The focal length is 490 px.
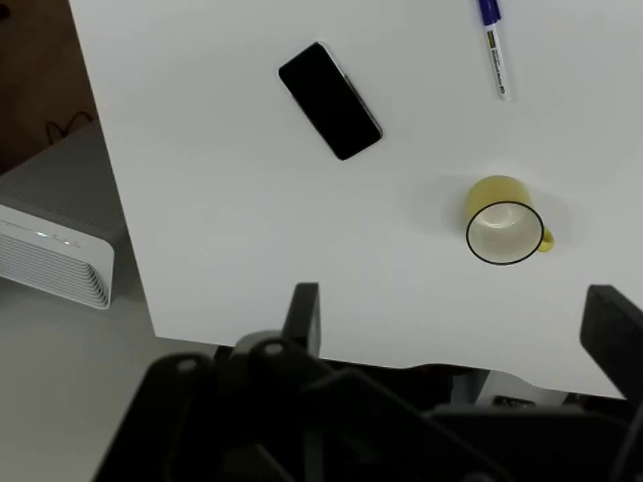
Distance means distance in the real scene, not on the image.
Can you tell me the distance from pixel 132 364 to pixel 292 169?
76.9cm

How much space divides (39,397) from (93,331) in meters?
0.201

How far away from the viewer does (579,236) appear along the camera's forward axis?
2.251 feet

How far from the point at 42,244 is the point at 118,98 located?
0.654 metres

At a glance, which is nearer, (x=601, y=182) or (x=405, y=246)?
(x=601, y=182)

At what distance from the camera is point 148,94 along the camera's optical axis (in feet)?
2.274

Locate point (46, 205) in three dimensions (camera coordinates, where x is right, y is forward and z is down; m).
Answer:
(-0.641, 1.212, -0.082)

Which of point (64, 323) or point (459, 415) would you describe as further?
point (64, 323)

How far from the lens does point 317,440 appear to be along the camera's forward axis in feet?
0.316

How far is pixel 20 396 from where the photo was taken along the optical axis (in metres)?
1.126

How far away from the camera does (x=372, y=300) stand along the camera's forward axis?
0.824 metres

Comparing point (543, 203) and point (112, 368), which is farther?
point (112, 368)

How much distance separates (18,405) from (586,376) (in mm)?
1151

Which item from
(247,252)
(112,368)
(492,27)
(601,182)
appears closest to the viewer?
(492,27)

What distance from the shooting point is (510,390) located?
111.6 cm

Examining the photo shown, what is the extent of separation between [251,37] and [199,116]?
0.450ft

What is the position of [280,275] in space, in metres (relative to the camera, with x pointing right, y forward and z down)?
(-0.068, 0.829, 0.058)

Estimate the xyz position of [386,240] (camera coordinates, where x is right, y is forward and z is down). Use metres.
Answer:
(0.100, 0.753, 0.000)

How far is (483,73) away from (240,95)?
0.315 metres

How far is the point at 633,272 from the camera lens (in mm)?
702

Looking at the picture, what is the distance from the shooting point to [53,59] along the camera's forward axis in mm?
1717

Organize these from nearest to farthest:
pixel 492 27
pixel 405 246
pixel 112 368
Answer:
pixel 492 27 < pixel 405 246 < pixel 112 368

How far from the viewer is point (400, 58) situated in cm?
60.0
